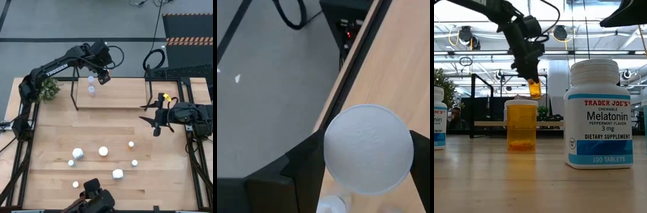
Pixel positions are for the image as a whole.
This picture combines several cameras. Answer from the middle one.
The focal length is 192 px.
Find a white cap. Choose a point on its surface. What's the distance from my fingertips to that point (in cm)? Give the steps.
Where the fingertips would meet: at (365, 141), depth ≈ 11.0 cm
White cap: at (335, 126), depth ≈ 9.2 cm
Forward = object depth − fingertip depth = 9.2 − 11.0 = -1.8 cm
Right of the fingertips ≈ -1.6 cm
Down from the fingertips ≈ -1.0 cm
Straight-line distance = √(forward² + right² + down²) = √((-1.8)² + (-1.6)² + (-1.0)²) = 2.6 cm
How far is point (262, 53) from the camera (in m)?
1.282
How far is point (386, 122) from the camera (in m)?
0.092
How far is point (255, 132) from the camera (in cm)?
120.7
